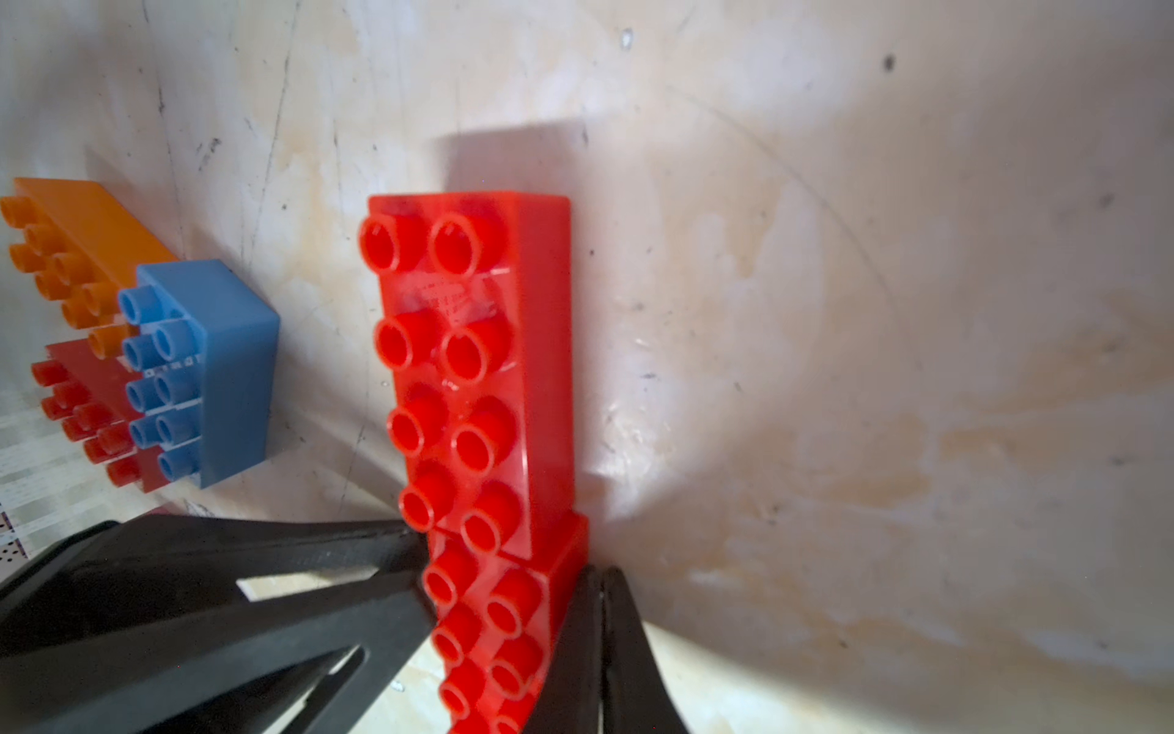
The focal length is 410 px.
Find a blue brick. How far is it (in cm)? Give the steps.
Pixel: (202, 353)
Endpoints: (194, 261), (214, 483)
Size in pixels = sqrt((214 - 194)**2 + (483 - 261)**2) = 223 px
Actual size ~ 7.0 cm
Depth = focal length * actual size / size in pixels = 410 * 7.0 / 223 = 12.9 cm
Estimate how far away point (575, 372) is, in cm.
9.0
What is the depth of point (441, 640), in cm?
9.9
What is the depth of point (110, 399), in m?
0.156
